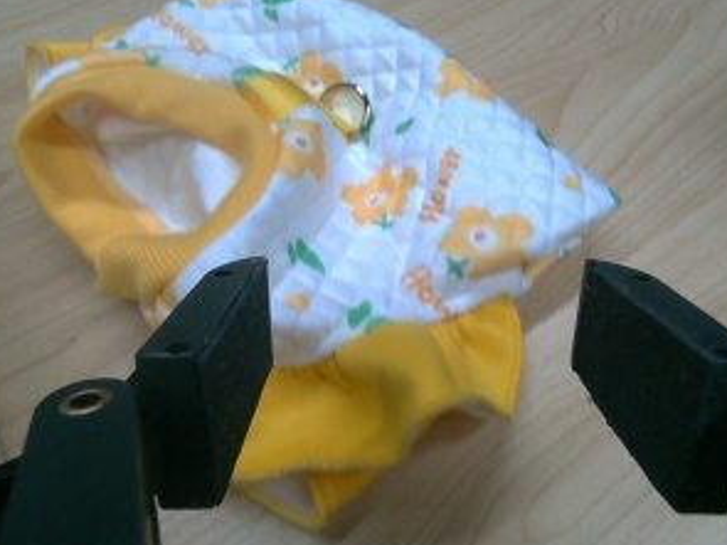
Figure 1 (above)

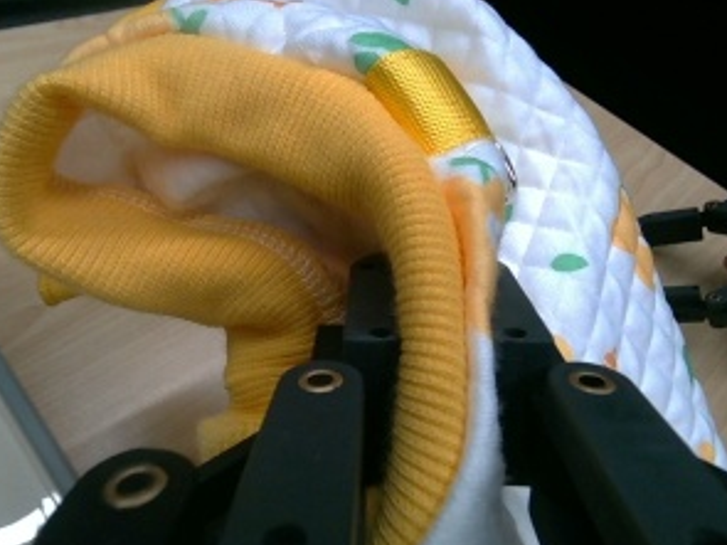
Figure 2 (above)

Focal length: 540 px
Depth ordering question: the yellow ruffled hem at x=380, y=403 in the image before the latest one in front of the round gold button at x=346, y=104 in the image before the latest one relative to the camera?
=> yes
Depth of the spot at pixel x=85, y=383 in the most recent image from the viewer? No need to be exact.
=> approx. 9 in
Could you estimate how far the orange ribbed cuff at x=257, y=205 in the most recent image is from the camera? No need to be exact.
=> approx. 4 in
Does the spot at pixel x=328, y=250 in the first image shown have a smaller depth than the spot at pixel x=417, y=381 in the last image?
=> no
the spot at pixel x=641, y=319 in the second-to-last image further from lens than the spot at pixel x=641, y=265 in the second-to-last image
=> no
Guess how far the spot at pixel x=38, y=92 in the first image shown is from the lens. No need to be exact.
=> approx. 7 in
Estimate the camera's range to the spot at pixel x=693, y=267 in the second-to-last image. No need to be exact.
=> approx. 7 in
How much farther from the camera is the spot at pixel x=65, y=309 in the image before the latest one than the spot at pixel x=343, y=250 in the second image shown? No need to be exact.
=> 3 in
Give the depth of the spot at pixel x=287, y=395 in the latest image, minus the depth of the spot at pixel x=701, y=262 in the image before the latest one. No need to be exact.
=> -5 in
